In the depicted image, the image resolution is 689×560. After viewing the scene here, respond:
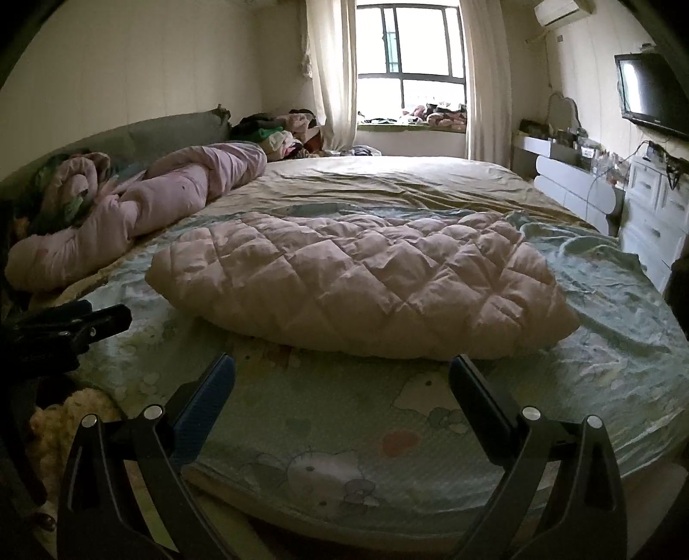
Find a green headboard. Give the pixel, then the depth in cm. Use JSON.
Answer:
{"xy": [172, 133], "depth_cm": 136.9}

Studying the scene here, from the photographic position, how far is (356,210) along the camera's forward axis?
0.74 meters

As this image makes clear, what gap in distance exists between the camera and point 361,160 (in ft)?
5.10

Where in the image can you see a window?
[409,56]

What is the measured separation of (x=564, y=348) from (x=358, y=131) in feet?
9.66

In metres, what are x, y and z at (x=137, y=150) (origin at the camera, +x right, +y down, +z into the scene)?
(-1.271, -0.823, 1.106)

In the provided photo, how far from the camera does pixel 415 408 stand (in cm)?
23.7

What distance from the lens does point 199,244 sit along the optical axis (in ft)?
1.18

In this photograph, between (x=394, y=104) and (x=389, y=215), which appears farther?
(x=394, y=104)

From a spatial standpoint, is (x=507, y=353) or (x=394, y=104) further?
(x=394, y=104)

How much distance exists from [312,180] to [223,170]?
0.43 meters

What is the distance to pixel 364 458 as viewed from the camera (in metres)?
0.20

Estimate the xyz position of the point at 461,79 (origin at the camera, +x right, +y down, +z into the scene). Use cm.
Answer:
(153.1, -260.3, 237.6)

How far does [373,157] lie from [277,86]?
191.9 cm

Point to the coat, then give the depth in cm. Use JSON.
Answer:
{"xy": [366, 275], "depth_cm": 28.9}

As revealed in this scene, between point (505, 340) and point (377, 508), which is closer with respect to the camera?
point (377, 508)

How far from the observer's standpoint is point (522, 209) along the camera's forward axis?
673mm

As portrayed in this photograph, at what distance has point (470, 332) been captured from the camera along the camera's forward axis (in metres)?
0.24

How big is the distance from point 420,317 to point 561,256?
17.92 inches

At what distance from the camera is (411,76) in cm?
254.4
